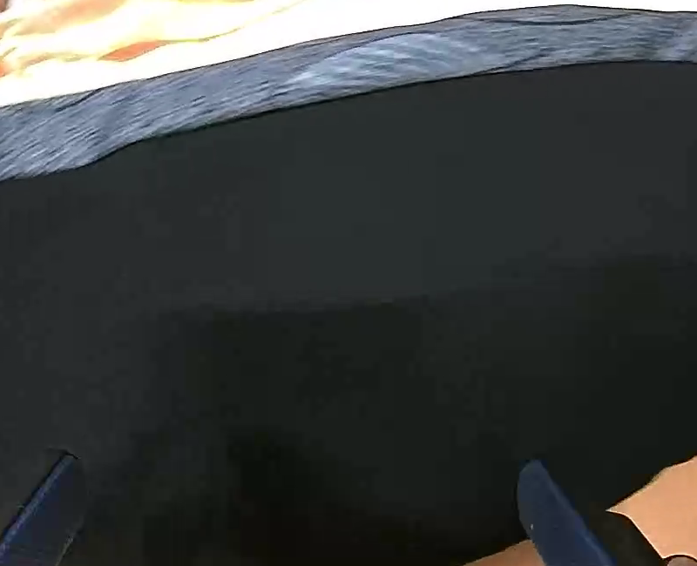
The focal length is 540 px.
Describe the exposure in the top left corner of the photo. Very bright and overexposed
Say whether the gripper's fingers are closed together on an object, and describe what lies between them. The fingers are apart and not clamped on anything, with black fabric visible between them.
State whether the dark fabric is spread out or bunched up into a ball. Spread out
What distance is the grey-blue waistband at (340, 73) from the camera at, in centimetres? 17.0 cm
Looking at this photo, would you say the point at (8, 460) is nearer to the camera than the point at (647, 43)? Yes
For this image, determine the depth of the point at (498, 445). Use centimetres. 13.6 cm
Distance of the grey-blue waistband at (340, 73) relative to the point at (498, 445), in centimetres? 12.5 cm
